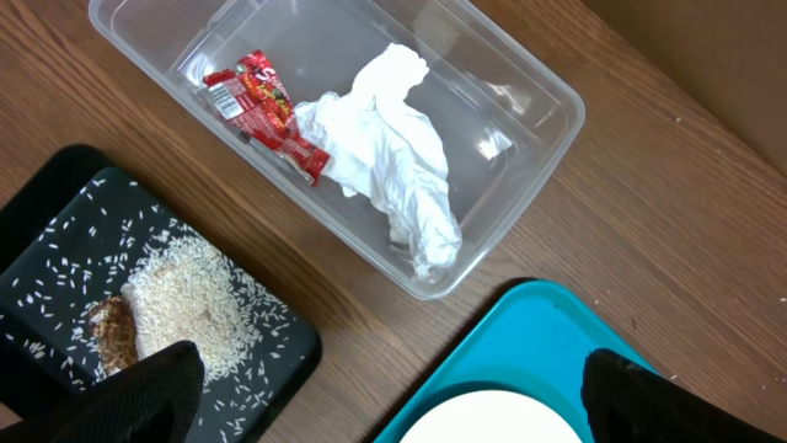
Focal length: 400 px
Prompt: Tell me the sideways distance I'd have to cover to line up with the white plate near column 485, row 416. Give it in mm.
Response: right: 81

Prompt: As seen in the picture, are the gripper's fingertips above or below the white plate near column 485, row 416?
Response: above

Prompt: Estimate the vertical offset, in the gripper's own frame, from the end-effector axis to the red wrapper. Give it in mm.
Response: up: 17

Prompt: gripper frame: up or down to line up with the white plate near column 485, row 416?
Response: down

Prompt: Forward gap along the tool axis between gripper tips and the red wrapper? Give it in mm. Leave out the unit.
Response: 290

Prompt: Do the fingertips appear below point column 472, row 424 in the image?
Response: no

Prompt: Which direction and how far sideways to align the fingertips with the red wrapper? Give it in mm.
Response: left: 127

